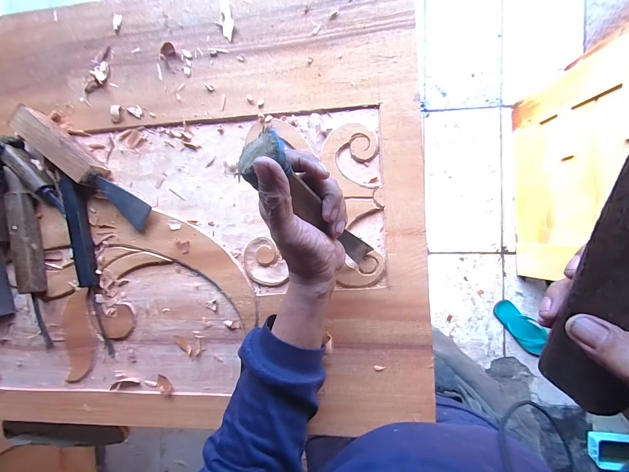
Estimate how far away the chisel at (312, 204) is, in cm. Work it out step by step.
Opposite edges: (254, 139), (357, 264)
Physical size ~ 16.3 cm
Size in pixels = sqrt((357 - 254)**2 + (264 - 139)**2) = 162 px
Focal length ~ 280 px
Distance from the camera = focal length * physical size / size in pixels = 280 * 16.3 / 162 = 28.2 cm
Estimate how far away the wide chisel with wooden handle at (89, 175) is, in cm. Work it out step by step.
Opposite edges: (14, 111), (148, 218)
Physical size ~ 22.8 cm
Size in pixels = sqrt((148 - 14)**2 + (218 - 111)**2) = 171 px
Distance from the camera = focal length * physical size / size in pixels = 280 * 22.8 / 171 = 37.3 cm
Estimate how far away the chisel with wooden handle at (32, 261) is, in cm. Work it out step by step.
Opposite edges: (27, 193), (46, 348)
Physical size ~ 21.7 cm
Size in pixels = sqrt((46 - 27)**2 + (348 - 193)**2) = 156 px
Distance from the camera = focal length * physical size / size in pixels = 280 * 21.7 / 156 = 38.9 cm
